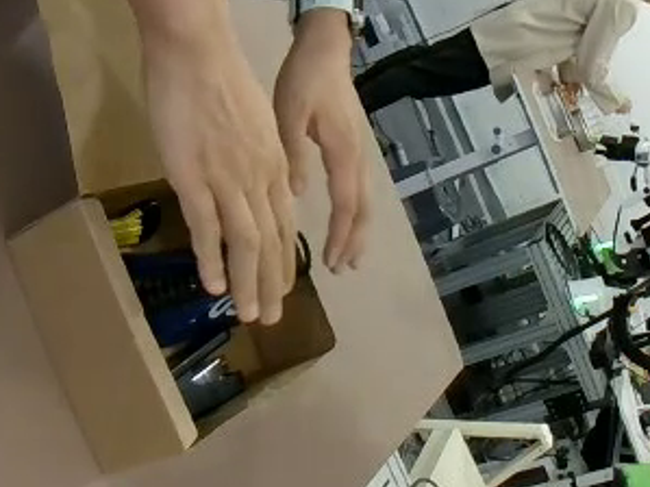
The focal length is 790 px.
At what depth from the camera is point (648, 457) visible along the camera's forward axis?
250.6cm

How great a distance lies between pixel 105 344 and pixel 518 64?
7.688 feet

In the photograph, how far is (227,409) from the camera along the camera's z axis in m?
0.61

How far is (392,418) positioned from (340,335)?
5.01 inches

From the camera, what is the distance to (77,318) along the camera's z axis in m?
0.52

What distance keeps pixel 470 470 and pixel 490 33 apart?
62.57 inches

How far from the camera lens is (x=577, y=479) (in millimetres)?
2625

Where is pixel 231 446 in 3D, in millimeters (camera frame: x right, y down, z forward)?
(-83, 176, 672)

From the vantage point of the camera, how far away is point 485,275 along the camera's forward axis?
2770mm

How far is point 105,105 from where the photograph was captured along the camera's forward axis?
531 mm

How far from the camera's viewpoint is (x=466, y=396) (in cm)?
289.3

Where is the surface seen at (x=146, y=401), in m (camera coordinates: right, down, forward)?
(-0.118, 0.103, 0.506)

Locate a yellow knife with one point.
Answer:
(138, 214)

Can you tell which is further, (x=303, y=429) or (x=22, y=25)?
(x=303, y=429)

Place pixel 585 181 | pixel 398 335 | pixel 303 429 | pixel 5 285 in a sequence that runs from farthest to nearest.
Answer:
pixel 585 181, pixel 398 335, pixel 303 429, pixel 5 285

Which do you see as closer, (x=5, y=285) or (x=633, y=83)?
(x=5, y=285)

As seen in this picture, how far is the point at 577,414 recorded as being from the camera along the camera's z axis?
2773 millimetres

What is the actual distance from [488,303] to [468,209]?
2.895 feet
